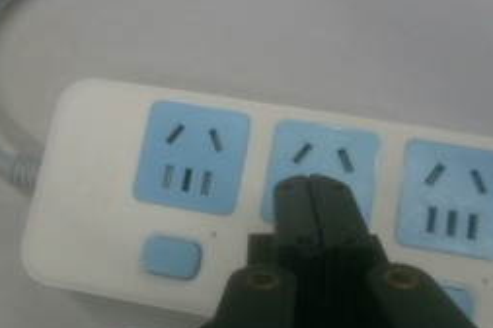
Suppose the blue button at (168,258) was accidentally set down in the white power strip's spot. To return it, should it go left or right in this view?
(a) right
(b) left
(a) right
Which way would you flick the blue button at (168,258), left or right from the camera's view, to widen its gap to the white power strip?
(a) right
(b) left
(a) right
